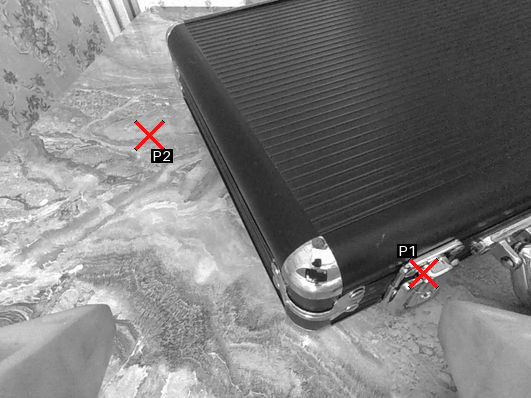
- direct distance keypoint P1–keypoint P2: 8 in
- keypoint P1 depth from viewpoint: 5 in
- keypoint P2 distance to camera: 10 in
